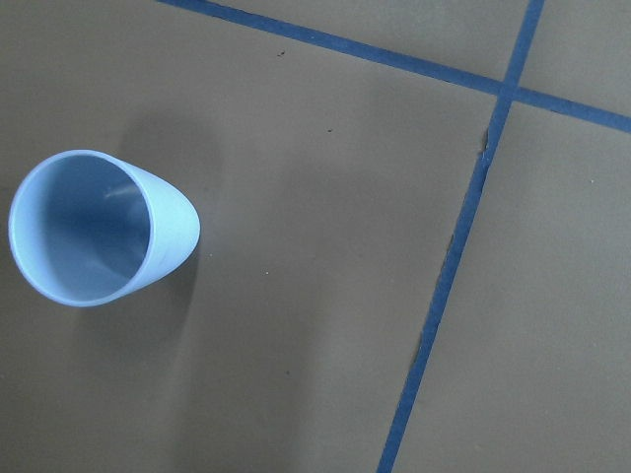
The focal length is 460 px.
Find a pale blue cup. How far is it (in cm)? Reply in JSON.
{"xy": [100, 229], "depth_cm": 30.8}
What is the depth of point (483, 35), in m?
0.311
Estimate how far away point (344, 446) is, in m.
0.325
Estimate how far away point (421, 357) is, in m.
0.320
